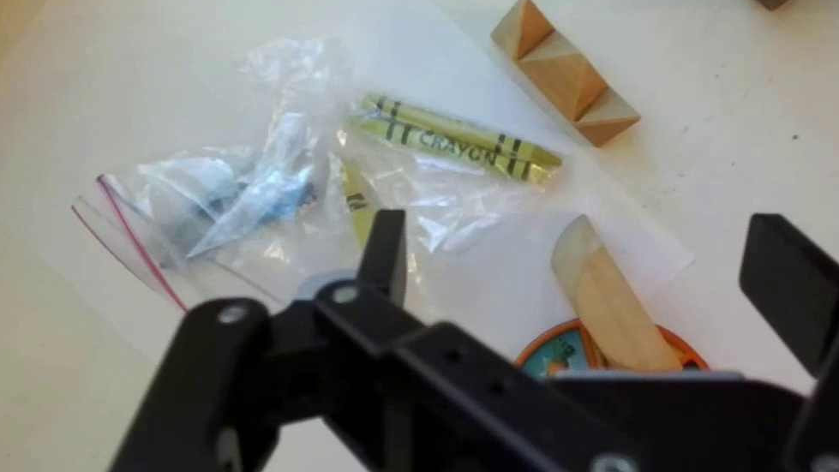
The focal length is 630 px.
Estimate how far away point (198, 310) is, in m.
0.108
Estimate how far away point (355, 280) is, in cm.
12.0
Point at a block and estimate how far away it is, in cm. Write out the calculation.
Location: (557, 68)
Edges: (536, 46), (590, 104)
Size in pixels = √((590 − 536)² + (104 − 46)²) = 79 px
Physical size ≈ 3.1 cm
Depth = focal length × physical size / size in pixels = 630 × 3.1 / 79 = 24.7 cm
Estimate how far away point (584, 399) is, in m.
0.087
